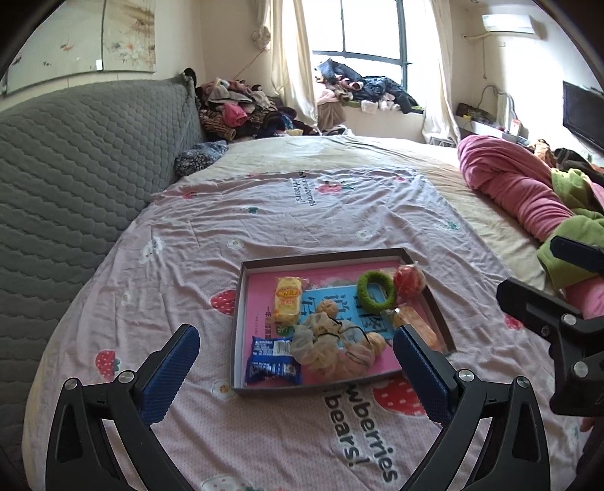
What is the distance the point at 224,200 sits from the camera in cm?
62.4

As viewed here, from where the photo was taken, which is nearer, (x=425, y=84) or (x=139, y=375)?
(x=139, y=375)

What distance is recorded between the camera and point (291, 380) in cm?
25.4

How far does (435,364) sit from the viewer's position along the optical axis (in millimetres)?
72

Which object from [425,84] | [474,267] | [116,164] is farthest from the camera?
[425,84]

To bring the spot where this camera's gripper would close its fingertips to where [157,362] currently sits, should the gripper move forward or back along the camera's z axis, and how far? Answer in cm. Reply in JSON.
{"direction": "back", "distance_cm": 5.6}

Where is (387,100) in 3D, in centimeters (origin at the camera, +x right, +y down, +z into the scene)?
(99.5, -179.5, 205.2)

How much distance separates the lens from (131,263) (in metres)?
0.44

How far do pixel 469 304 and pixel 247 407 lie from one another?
0.38 meters

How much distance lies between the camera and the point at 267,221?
0.53 m

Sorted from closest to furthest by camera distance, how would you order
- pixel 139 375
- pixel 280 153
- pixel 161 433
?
pixel 139 375
pixel 161 433
pixel 280 153

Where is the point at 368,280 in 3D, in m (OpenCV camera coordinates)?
(0.114, 0.034, 0.374)

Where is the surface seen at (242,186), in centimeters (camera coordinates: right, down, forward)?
(-17.8, -23.2, 69.9)

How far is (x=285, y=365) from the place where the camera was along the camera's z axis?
0.860 ft

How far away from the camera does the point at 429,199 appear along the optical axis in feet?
1.96

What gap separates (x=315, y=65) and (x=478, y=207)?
2599 mm

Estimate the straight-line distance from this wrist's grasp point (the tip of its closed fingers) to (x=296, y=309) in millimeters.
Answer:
197

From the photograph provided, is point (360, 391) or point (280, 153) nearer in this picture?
point (360, 391)

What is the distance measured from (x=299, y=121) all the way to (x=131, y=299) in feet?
6.52

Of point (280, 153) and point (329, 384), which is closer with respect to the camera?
point (329, 384)

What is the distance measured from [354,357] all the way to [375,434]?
0.10m

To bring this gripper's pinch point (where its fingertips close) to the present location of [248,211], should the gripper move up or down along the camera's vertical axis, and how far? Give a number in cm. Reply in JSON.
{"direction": "up", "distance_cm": 15.5}

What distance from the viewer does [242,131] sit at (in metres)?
1.44

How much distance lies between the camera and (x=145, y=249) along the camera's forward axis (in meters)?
0.47

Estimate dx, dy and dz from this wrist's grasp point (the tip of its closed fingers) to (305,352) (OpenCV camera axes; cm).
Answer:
(0.8, 7.4, 12.8)

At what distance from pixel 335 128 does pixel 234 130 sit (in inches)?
43.87

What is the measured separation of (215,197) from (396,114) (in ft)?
8.27
